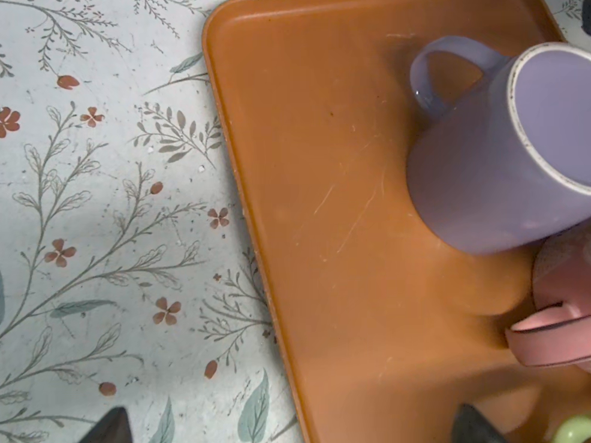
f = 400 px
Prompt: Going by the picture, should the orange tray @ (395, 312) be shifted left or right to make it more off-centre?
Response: right

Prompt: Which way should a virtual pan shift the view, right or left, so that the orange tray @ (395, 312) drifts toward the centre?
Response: right

